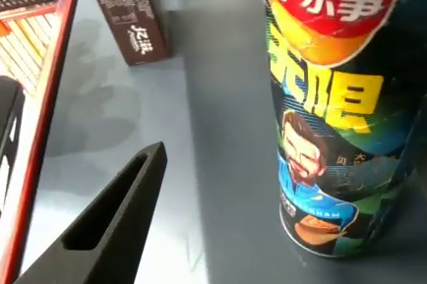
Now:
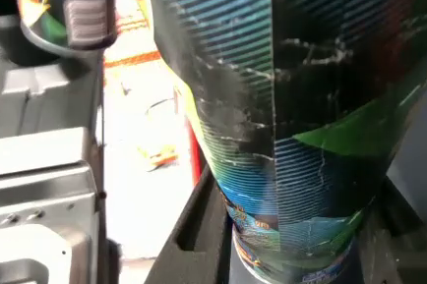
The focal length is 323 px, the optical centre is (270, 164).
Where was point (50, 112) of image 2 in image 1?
out of view
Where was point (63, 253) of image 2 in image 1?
out of view
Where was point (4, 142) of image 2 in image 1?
out of view
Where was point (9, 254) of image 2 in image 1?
out of view
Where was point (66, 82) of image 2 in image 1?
out of view
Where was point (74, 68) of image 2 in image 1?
out of view
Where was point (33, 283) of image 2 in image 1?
out of view
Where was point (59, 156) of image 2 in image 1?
out of view
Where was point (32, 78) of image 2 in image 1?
out of view
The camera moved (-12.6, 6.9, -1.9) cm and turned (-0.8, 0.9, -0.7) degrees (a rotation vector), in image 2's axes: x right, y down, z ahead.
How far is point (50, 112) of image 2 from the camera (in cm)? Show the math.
In image 1: out of view, so can't triangulate
Estimated depth ≈ 40.1 cm
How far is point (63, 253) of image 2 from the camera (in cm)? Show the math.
In image 1: out of view, so can't triangulate
Estimated depth ≈ 30.6 cm
